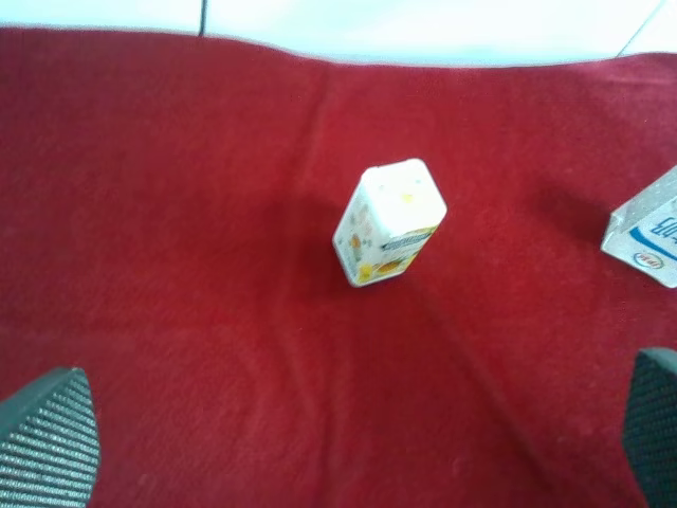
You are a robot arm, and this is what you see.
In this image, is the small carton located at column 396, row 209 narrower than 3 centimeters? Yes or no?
no
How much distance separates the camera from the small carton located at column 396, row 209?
Maybe 374 millimeters.
